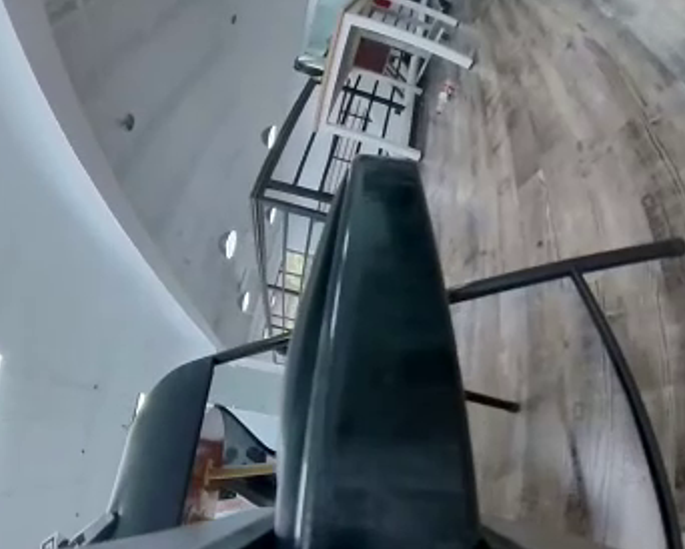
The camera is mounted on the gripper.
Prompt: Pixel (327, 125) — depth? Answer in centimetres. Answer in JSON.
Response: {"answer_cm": 204}

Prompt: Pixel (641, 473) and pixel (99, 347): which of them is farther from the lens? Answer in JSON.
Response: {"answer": "pixel (99, 347)"}

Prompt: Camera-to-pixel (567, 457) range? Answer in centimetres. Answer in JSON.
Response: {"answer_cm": 37}

